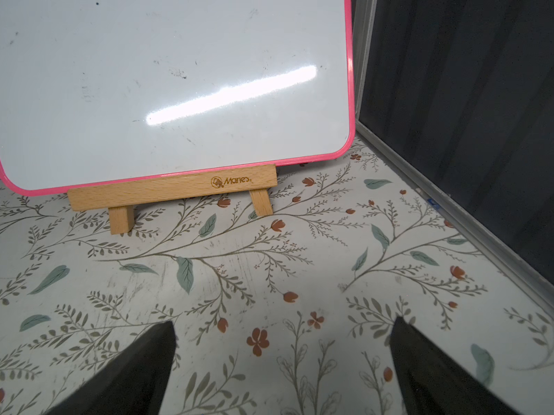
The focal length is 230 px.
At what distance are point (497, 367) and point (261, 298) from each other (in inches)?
6.46

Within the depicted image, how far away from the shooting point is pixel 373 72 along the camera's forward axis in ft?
1.284

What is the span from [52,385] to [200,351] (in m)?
0.100

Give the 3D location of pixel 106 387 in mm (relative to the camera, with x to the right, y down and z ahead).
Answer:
(-46, 45, 65)

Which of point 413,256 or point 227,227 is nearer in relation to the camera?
point 413,256

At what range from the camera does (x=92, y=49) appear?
0.196 metres

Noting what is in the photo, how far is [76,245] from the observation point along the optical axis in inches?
9.64

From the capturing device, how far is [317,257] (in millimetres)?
212

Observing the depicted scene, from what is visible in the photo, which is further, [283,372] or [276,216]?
[276,216]

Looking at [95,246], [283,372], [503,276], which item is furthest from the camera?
[95,246]

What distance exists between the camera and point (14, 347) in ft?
0.607

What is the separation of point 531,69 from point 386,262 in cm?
20.5

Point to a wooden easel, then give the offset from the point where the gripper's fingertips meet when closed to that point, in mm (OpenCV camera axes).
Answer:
(163,191), offset (-112, -63, 131)

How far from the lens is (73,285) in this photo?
0.215 meters

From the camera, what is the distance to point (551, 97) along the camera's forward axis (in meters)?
0.188

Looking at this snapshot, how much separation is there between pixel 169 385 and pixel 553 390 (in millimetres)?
241

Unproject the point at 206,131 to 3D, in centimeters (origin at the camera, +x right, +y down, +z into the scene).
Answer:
(-6.3, -6.3, 21.0)

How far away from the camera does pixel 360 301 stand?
0.183 m
